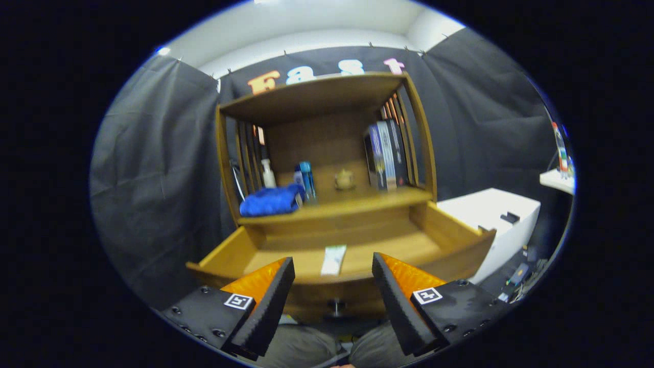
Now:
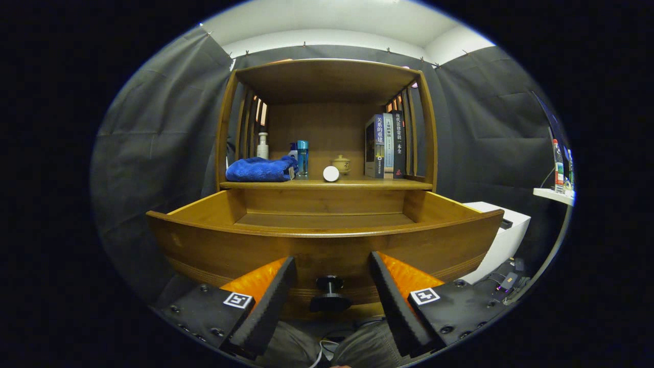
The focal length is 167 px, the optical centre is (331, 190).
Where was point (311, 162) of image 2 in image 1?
[317, 180]
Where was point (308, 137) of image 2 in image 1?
[309, 154]
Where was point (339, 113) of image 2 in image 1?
[334, 125]
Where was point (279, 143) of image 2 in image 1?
[283, 164]
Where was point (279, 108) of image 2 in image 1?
[275, 129]
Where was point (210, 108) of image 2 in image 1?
[209, 136]
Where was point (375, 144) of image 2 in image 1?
[375, 156]
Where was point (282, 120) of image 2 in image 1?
[280, 141]
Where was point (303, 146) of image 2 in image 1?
[306, 168]
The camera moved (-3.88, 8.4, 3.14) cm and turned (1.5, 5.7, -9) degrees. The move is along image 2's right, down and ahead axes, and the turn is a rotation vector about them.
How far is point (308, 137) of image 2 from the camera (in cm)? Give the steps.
In image 1: (309, 154)
Lens distortion: too large to triangulate
Depth by eye ≈ 70.3 cm
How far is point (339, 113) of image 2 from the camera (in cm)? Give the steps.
In image 1: (334, 125)
Lens distortion: too large to triangulate
Depth by eye ≈ 69.0 cm
